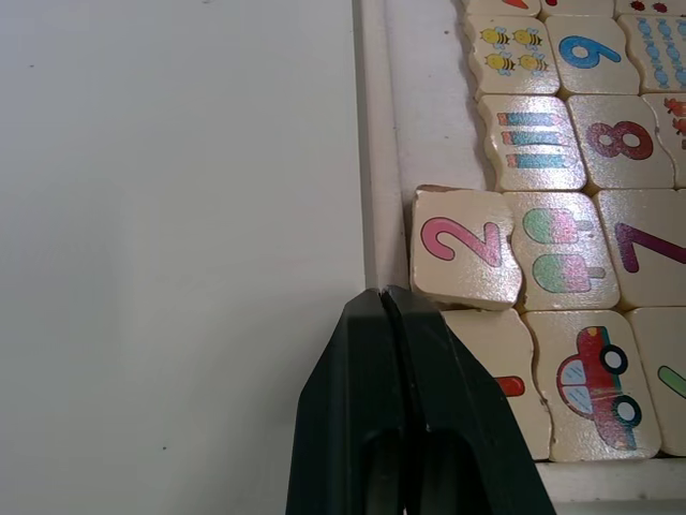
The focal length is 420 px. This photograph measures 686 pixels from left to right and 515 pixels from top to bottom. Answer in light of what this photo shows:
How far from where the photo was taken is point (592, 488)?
0.318 ft

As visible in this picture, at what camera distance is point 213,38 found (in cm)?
14.6

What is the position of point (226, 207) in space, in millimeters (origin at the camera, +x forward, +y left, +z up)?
(122, 34, 14)

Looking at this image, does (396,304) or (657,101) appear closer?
(396,304)

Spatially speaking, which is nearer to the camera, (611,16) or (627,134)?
(627,134)

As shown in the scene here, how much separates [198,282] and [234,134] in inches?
1.92

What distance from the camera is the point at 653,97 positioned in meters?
0.138

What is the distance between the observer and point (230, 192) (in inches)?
4.87

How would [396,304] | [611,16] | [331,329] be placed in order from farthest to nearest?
[611,16]
[331,329]
[396,304]

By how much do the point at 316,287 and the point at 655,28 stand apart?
155 mm

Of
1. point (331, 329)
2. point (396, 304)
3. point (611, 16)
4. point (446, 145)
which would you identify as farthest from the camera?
point (611, 16)

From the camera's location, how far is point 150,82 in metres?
0.138

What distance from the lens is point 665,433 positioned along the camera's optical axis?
0.100 metres

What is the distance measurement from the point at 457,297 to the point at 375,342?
43 mm

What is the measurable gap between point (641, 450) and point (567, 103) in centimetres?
10.3

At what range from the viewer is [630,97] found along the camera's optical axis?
0.138 meters

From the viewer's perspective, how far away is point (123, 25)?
0.147 meters

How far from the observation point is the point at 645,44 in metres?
0.148

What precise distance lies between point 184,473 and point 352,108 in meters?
0.113

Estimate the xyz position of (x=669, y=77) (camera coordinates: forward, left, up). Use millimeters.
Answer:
(142, -111, 61)

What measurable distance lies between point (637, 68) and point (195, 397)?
0.175 meters

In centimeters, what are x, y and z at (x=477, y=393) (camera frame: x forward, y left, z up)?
(6.5, -2.1, -2.1)

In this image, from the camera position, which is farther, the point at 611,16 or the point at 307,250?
the point at 611,16
